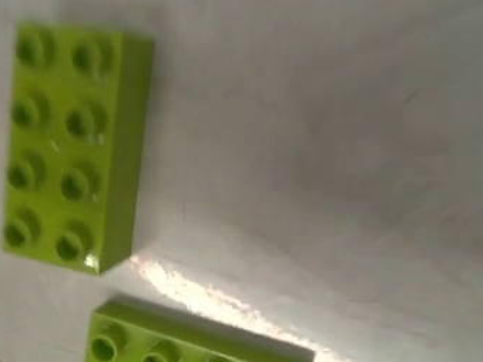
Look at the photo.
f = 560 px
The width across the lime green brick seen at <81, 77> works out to 1.4 inches.
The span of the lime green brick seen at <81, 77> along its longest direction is 2.4 inches.
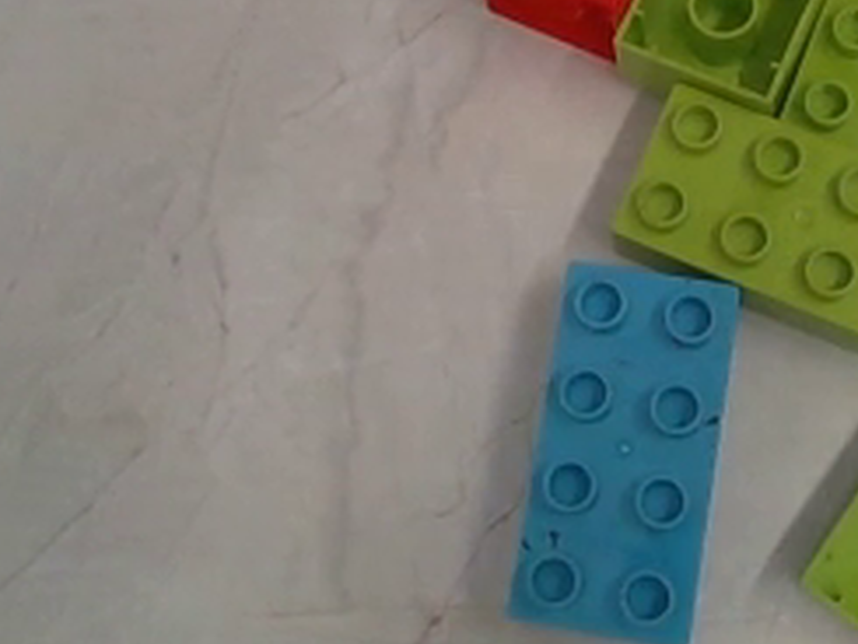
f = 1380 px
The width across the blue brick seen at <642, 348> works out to 1.2 inches.
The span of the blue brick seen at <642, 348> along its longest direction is 2.5 inches.
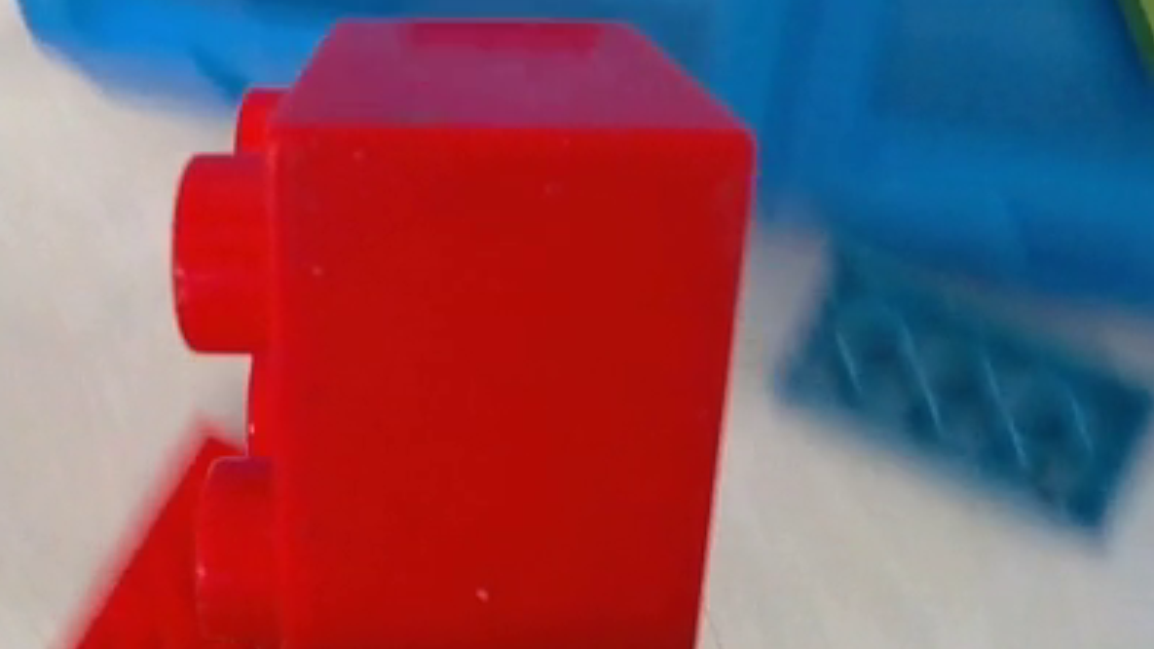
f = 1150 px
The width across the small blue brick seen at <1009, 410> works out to 1.2 inches.
